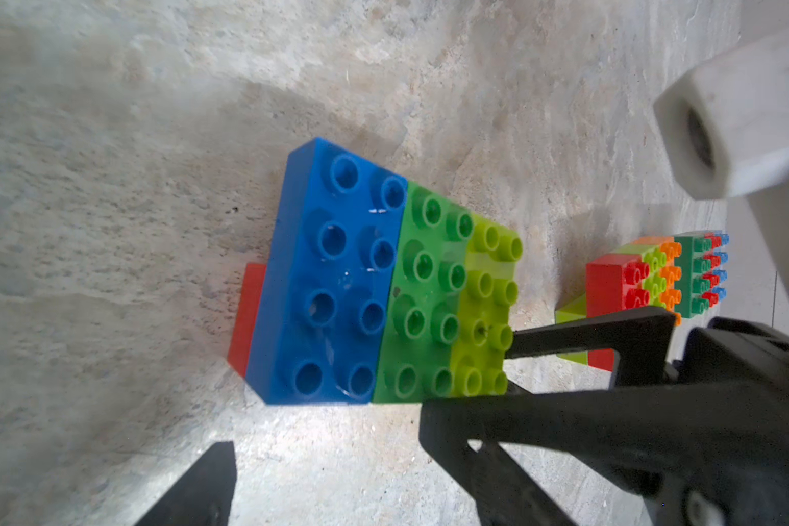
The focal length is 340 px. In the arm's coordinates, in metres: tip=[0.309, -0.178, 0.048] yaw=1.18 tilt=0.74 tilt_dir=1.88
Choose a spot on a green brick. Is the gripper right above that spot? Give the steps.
Green brick: pixel (415, 377)
Where the gripper would land: (300, 404)
Gap right in the image ≈ 0.021 m
Gap up in the image ≈ 0.015 m
Image right, in the arm's axes = (cos(yaw), sin(yaw)) = (cos(1.18), sin(1.18)) = (0.381, 0.925)
Image up, in the arm's axes = (-sin(yaw), cos(yaw)) = (-0.925, 0.381)
Move = gap right × image right + gap up × image up = 0.021 × (0.381, 0.925) + 0.015 × (-0.925, 0.381) = (-0.006, 0.025) m
New position = tip + move = (0.309, -0.178) + (-0.006, 0.025) = (0.303, -0.153) m
Length of the move = √((-0.006)² + 0.025²) = 0.026 m
Lined up (within 0.02 m)? 0.026 ≥ 0.02, so no
